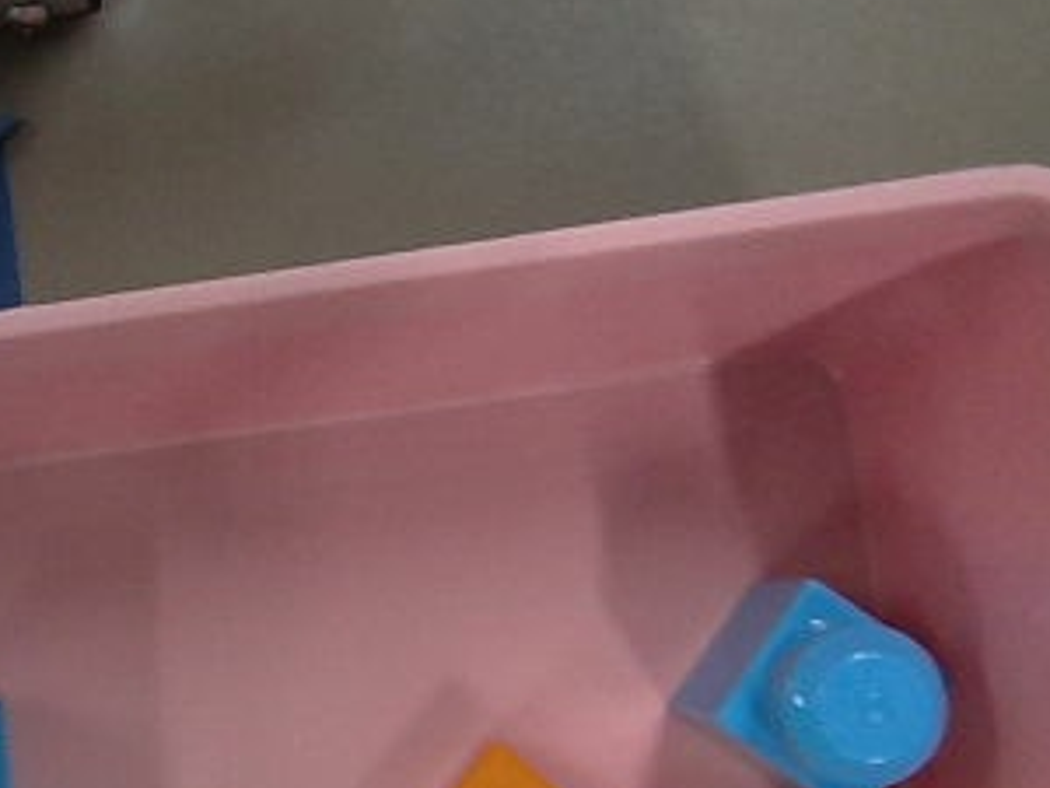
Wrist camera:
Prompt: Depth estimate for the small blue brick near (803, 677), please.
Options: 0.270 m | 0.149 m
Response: 0.270 m

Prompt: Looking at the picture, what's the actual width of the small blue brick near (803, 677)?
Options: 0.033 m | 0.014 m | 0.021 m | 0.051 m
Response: 0.033 m

